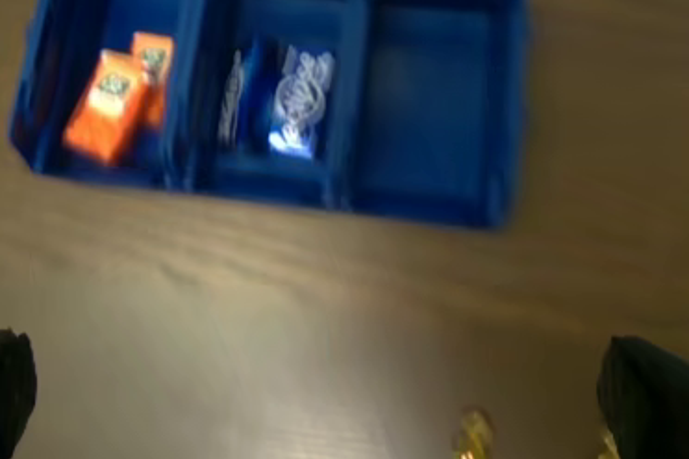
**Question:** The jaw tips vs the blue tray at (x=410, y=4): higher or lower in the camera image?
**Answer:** lower

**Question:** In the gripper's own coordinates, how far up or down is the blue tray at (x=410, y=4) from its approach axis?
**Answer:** 1.6 inches down

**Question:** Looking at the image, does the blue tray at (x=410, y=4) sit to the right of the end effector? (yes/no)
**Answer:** yes

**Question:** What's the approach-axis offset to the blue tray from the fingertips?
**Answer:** 14.0 inches

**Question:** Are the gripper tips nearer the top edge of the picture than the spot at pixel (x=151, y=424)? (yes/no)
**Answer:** yes

